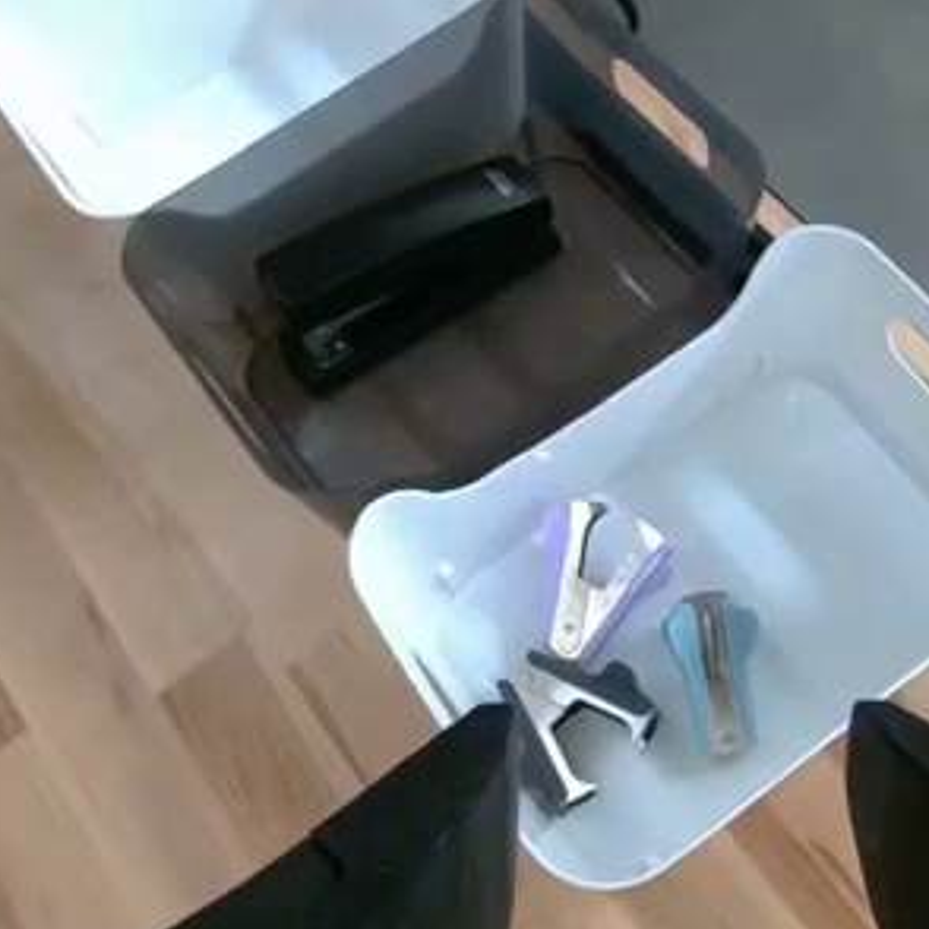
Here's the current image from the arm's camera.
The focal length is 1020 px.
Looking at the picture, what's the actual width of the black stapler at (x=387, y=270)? 0.05 meters
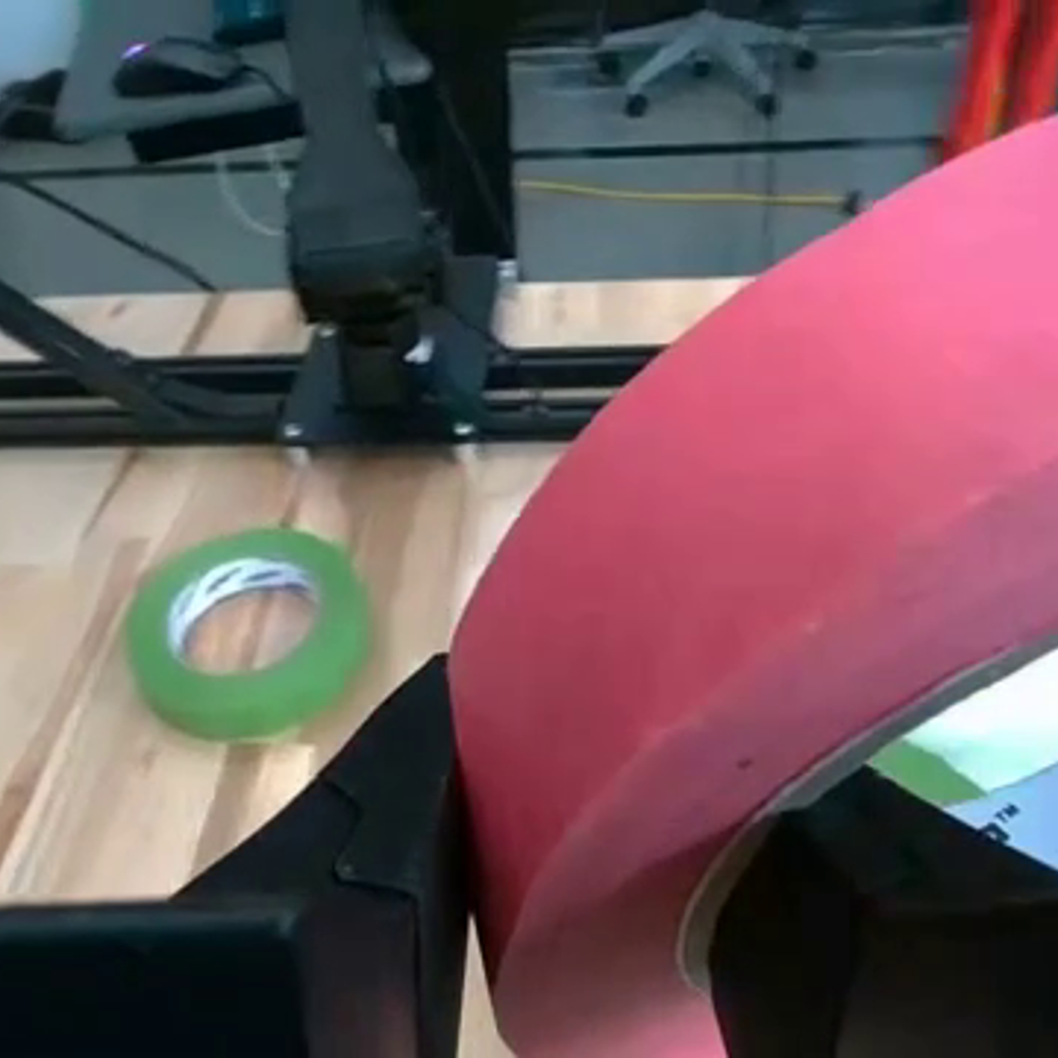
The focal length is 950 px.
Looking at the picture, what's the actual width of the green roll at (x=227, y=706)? 0.12 meters
